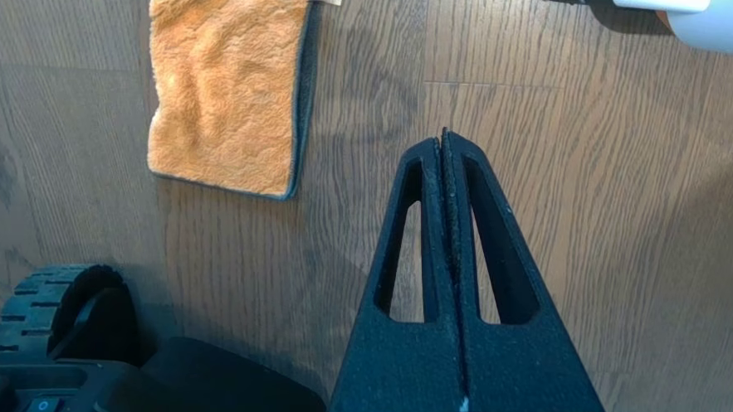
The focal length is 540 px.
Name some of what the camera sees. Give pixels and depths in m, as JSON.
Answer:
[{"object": "cloth", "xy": [230, 48], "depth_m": 0.454}]

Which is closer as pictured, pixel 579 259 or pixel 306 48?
pixel 306 48

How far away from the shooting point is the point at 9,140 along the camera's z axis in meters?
0.516

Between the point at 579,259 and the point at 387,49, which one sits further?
the point at 579,259

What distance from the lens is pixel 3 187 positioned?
539 mm

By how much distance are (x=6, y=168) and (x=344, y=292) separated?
13.67 inches

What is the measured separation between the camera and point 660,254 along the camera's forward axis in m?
0.522

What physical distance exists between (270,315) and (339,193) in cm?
16.0

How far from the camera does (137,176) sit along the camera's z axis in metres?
0.522

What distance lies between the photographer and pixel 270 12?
0.437 m

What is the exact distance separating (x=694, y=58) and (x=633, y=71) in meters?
0.054

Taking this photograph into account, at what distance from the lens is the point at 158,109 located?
483 millimetres

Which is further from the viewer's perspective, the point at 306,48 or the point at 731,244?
the point at 731,244

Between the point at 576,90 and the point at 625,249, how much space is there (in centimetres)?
17.4

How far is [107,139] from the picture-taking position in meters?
0.508

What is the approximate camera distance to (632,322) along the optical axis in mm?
557

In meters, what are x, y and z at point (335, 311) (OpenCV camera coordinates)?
(-0.032, 0.108, 0.568)

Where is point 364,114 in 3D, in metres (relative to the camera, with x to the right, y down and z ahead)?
(-0.003, -0.083, 0.479)
